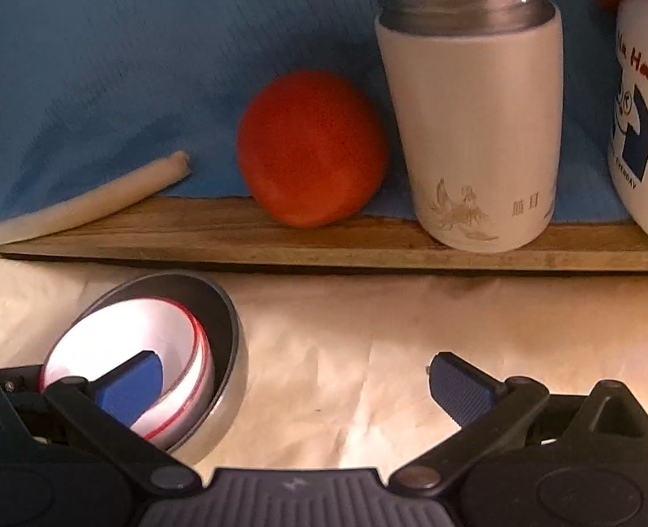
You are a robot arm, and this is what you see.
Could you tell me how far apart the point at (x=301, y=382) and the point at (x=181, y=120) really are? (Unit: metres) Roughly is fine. approximately 0.18 m
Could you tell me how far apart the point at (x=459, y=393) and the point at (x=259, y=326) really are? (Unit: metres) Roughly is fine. approximately 0.15 m
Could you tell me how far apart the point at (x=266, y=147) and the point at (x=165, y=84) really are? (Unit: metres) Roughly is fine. approximately 0.11 m
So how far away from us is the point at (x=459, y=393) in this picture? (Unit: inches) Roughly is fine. approximately 4 in
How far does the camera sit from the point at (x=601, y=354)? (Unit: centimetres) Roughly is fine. approximately 17 cm
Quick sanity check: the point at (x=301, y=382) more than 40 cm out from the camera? no
